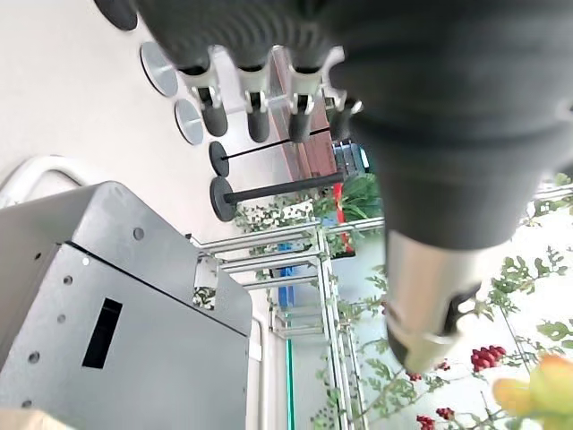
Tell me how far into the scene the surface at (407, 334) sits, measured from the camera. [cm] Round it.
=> Looks like 8 cm.
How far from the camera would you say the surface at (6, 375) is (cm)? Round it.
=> 26 cm, roughly.
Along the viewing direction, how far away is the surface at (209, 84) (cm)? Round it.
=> Somewhere near 13 cm.
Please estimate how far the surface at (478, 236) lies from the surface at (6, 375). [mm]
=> Just about 389 mm.
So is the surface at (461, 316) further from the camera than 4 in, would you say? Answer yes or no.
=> no
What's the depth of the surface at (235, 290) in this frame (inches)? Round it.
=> Somewhere near 28 in.
